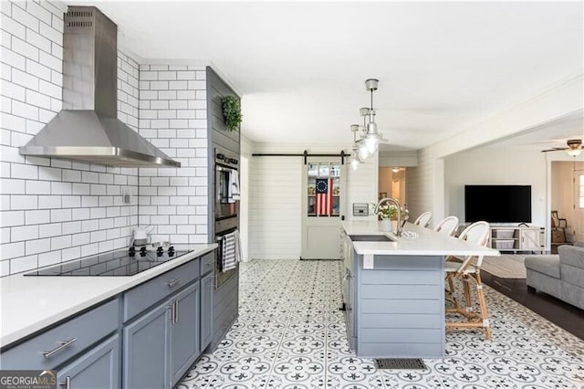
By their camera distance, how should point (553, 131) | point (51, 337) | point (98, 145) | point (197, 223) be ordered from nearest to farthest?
point (51, 337) < point (98, 145) < point (197, 223) < point (553, 131)

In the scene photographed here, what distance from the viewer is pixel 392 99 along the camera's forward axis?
13.3 feet

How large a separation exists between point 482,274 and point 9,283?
250 inches

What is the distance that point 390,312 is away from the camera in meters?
2.84

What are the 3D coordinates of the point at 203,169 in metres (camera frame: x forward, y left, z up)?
(2.97, 0.78, 0.22)

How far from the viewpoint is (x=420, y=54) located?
9.11 feet

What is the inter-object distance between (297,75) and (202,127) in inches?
41.1

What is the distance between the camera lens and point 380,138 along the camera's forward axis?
3.56 meters

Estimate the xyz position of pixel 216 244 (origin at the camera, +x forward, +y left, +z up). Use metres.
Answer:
(2.99, 0.66, -0.44)

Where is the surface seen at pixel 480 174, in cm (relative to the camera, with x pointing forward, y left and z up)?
(840, -465, 48)

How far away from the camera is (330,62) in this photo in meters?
2.96

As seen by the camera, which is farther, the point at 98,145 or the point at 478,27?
the point at 478,27

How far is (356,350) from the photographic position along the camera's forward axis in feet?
9.55

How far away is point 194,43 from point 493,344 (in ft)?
12.0

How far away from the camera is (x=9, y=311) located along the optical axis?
1.24 meters

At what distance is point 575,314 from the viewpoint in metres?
3.90

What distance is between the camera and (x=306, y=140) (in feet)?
23.1

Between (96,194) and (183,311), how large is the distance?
104 cm

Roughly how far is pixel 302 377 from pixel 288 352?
0.43 meters

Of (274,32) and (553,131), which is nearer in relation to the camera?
(274,32)

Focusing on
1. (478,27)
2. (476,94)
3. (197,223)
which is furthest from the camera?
(476,94)

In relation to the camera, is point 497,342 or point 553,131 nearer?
point 497,342

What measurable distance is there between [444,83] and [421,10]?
1552 mm
